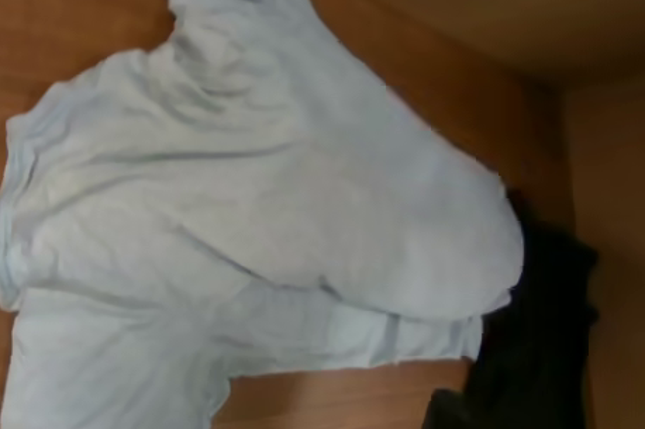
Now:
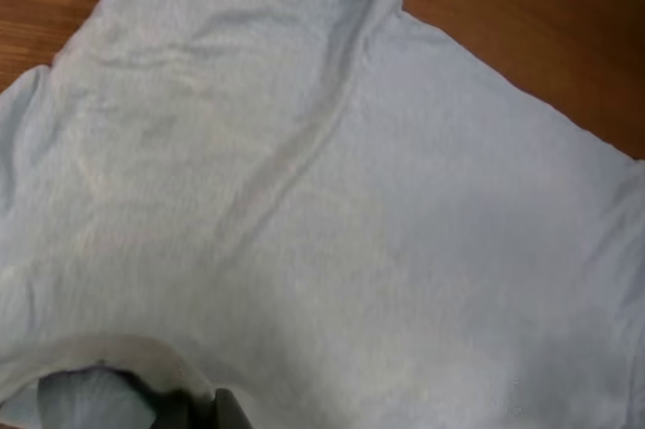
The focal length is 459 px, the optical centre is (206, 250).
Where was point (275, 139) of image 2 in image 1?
[191, 176]
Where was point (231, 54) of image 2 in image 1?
[161, 115]
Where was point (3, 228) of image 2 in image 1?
out of view
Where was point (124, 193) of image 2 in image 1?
[82, 211]
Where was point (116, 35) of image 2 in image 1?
[79, 103]
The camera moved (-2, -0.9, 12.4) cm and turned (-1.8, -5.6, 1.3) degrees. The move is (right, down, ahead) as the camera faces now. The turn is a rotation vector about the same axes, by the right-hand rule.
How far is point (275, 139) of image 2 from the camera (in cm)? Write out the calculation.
Match in image 1: (191, 176)
Lens distortion: small
Corrected for the turn = (191, 176) rotated by (1.8, 5.6, -1.3) degrees = (234, 161)
Disparity in x = 234 - 275 = -41 px
Pixels from centre = 234 - 206 = 28 px
Depth = (focal length * move right - pixels from centre * move ahead) / disparity = (459 * (-2) - 28 * 12.4) / (-41) = (-918 - 347.2) / (-41) = -1265.2 / (-41) = 30.9 cm
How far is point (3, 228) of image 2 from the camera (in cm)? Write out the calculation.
Match in image 1: out of view, so can't triangulate
Estimated depth ~ 22.8 cm
